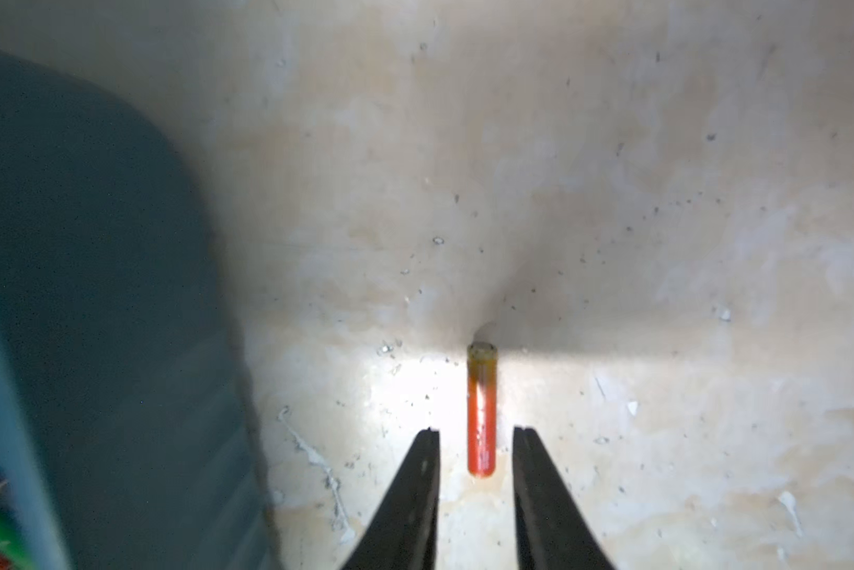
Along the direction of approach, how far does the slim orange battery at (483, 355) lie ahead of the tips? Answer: Approximately 0.026 m.
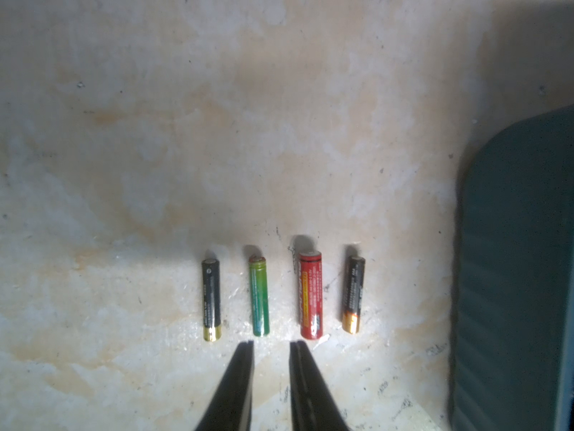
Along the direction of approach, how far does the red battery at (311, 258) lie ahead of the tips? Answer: Approximately 0.048 m.
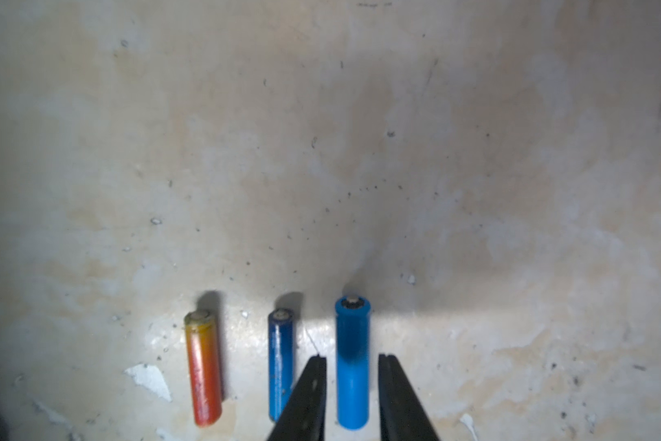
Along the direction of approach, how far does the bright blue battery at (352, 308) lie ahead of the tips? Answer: Approximately 0.016 m.
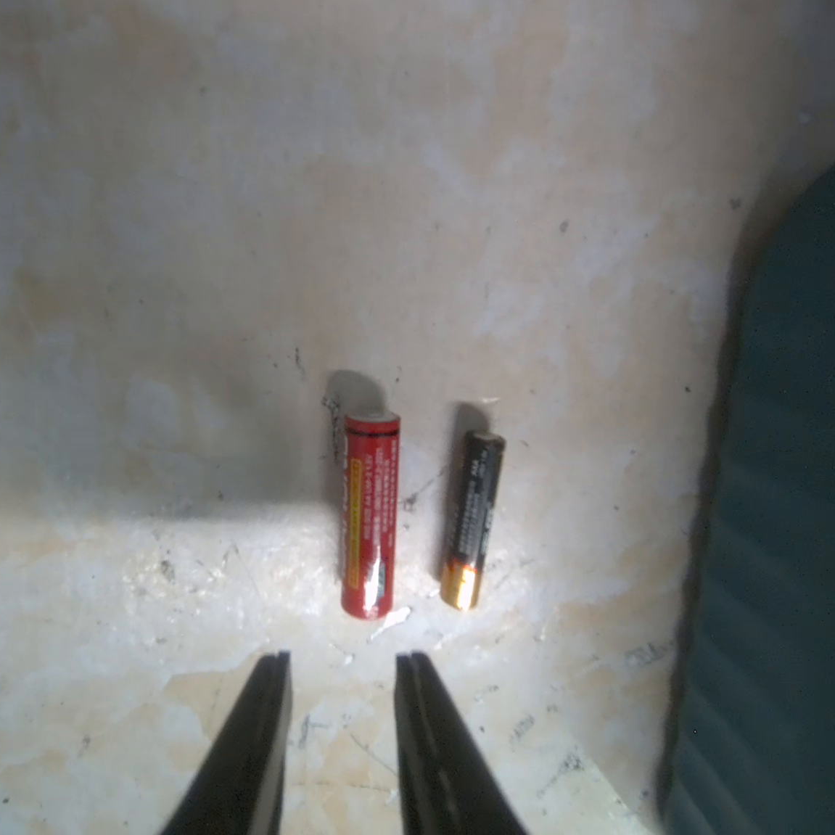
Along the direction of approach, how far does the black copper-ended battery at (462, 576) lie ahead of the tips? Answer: Approximately 0.029 m.
